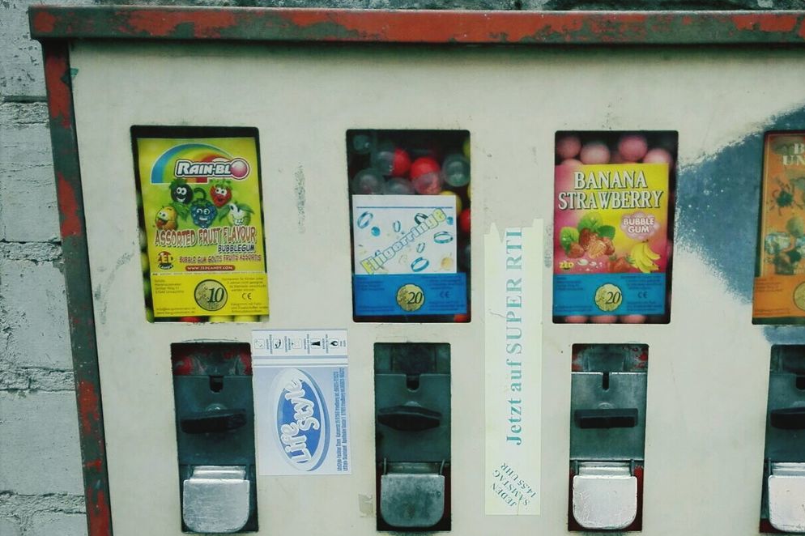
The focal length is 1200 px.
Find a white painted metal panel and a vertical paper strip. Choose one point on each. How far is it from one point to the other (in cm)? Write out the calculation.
White painted metal panel: pixel (500, 192), depth: about 93.6 cm
Vertical paper strip: pixel (514, 368), depth: about 96.6 cm
Difference across the image: about 13.9 cm
Depth difference = 96.6 - 93.6 = 3.0 cm
Total distance = sqrt(difference across the image^2 + depth difference^2) = sqrt(13.9^2 + 3.0^2) = 14.2 cm
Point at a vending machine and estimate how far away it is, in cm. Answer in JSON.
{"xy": [509, 296], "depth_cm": 95.2}
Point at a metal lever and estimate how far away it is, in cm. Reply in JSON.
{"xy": [214, 422], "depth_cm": 95.8}
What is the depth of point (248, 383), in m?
0.970
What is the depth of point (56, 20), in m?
0.900
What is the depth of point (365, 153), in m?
0.934
